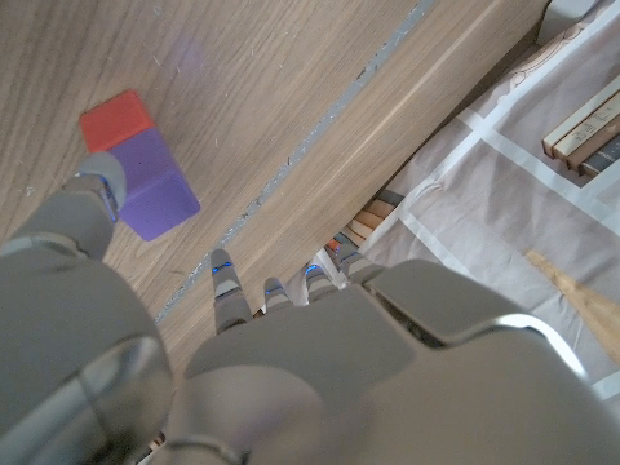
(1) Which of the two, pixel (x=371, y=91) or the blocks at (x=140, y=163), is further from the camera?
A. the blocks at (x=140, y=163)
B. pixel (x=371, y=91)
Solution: B
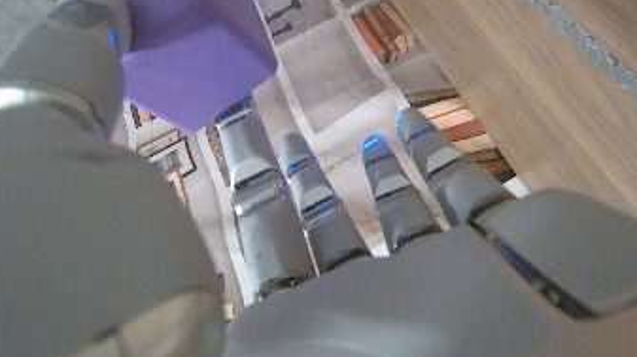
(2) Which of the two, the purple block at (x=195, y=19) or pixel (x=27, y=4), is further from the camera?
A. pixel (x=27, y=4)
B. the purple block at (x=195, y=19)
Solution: A
